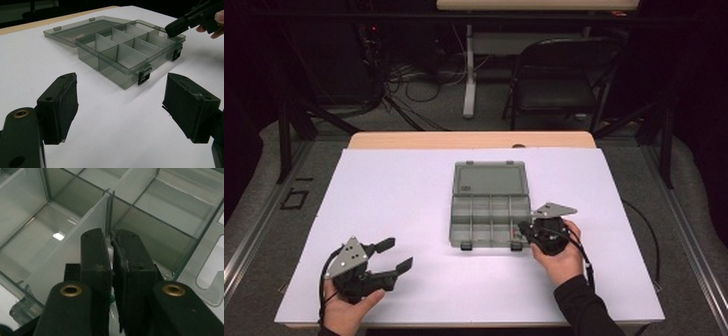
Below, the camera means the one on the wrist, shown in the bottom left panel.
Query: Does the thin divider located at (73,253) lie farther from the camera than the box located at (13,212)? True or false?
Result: False.
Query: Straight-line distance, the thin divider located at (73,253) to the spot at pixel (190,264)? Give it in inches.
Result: About 2 inches.
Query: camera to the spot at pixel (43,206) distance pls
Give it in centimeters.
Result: About 17 centimeters.
